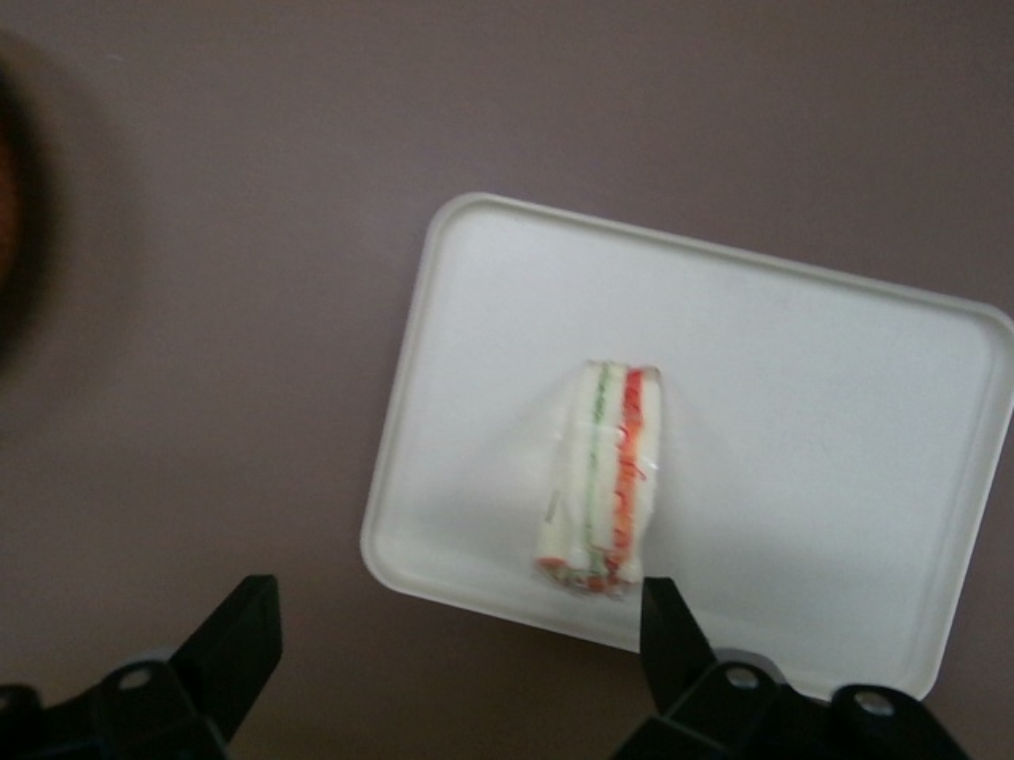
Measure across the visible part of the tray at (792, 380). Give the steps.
Real size ≈ 38.4 cm
Opposite edges: (394, 387), (981, 518)
Size in the image = √((981 - 394)² + (518 - 387)²) = 601 px
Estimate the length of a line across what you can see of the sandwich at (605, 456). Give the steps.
Real size ≈ 14.5 cm
Opposite edges: (583, 591), (621, 364)
Size in the image = √((621 - 583)² + (591 - 364)²) = 230 px
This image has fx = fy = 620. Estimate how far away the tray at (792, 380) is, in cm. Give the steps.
Distance = focal length · real size / size in the image = 620 · 38.4 / 601 = 39.6 cm
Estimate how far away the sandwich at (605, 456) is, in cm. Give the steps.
Distance = focal length · real size / size in the image = 620 · 14.5 / 230 = 39.1 cm
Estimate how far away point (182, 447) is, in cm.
42.2
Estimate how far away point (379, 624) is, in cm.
41.8
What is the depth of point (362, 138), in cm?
40.4
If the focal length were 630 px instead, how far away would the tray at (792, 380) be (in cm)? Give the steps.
Distance = focal length · real size / size in the image = 630 · 38.4 / 601 = 40.3 cm
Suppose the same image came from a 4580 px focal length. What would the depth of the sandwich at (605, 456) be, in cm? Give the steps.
Distance = focal length · real size / size in the image = 4580 · 14.5 / 230 = 288.7 cm
